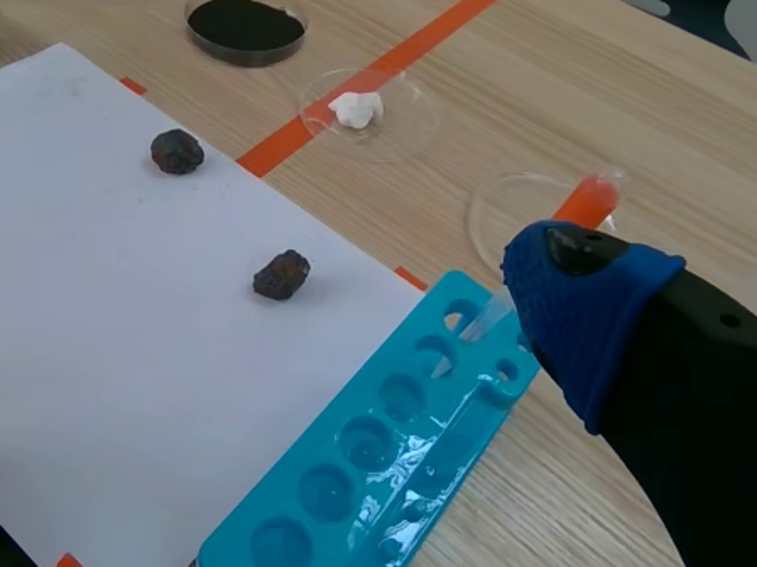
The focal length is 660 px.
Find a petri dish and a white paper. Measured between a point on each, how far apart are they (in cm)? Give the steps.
Petri dish: pixel (399, 130), depth ≈ 43.9 cm
White paper: pixel (129, 390), depth ≈ 30.4 cm
Offset across the image ≈ 19.9 cm
Depth offset = 43.9 - 30.4 = 13.5 cm
Straight-line distance = sqrt(offset across the image^2 + depth offset^2) = sqrt(19.9^2 + 13.5^2) = 24.0 cm
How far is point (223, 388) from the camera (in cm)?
31.0
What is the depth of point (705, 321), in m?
0.077
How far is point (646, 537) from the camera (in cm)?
28.8
